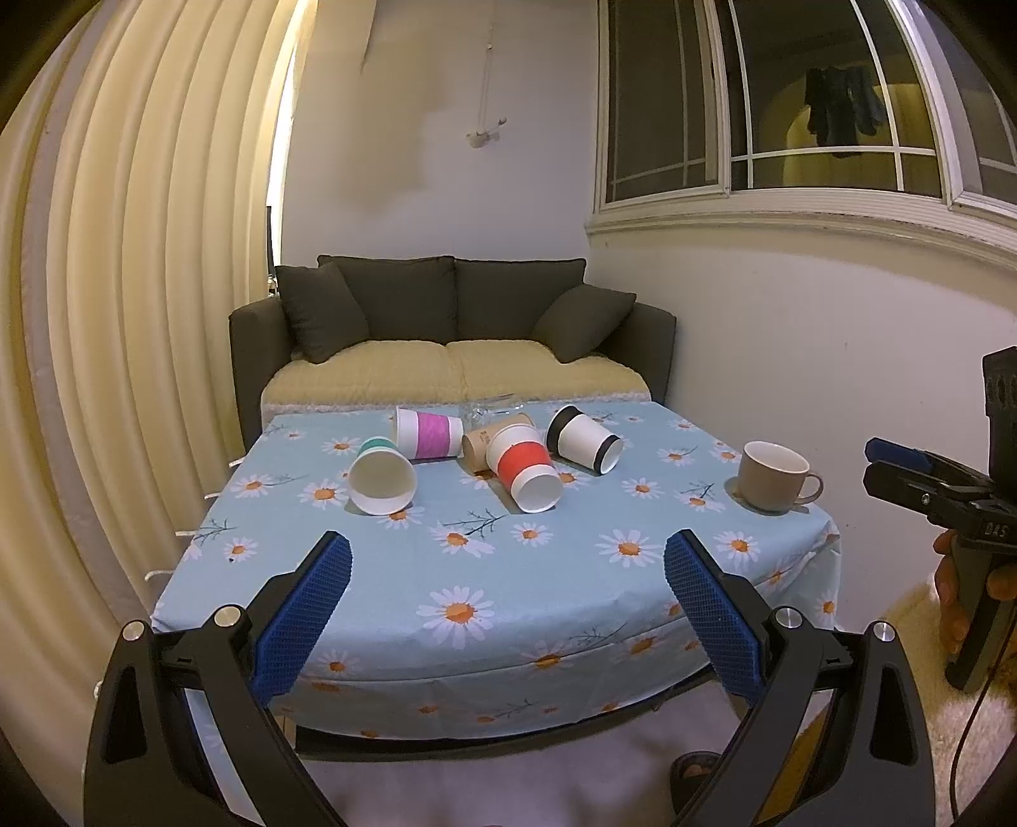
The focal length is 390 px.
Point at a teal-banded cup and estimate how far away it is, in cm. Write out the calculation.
Pixel: (382, 478)
Edges: (352, 463), (414, 494)
Apparent size = sqrt((414 - 352)**2 + (494 - 463)**2) = 69 px
Real size ~ 7.4 cm
Depth = focal length * real size / apparent size = 390 * 7.4 / 69 = 41.8 cm
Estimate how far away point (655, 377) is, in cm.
118.9
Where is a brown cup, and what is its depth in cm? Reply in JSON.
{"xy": [771, 472], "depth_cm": 40.5}
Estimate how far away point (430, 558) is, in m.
0.35
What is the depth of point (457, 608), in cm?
29.1
